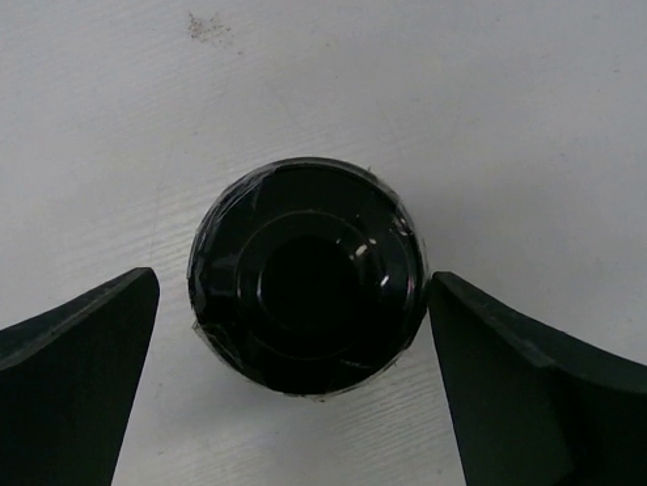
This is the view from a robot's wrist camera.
**Question:** Work out how far the black knob cap @ (308, 277) is from the surface at (481, 429). A rough figure will do.
**Answer:** 5 centimeters

**Question:** How far is the black knob cap @ (308, 277) from me, looking through this camera? A rough figure will do.
**Answer:** 11 centimeters

**Question:** From the camera, how far is the surface at (434, 161)? A rough figure will do.
**Answer:** 22 centimeters

**Question:** How much distance separates the camera from the surface at (55, 178)? A rough figure will do.
**Answer:** 22 centimeters

**Question:** Between the surface at (73, 434) and the surface at (430, 93), which is at greater depth?
**Answer:** The surface at (430, 93)

**Question:** What is the depth value of the surface at (169, 15)? A rough figure will do.
**Answer:** 22 centimeters

**Question:** If I drew a straight line from the surface at (434, 161) to the surface at (55, 178), how long would it be? A rough figure will do.
**Answer:** 17 centimeters

**Question:** Estimate how far the surface at (73, 434) lies from the surface at (169, 15) in the physical scene. A rough figure will do.
**Answer:** 19 centimeters

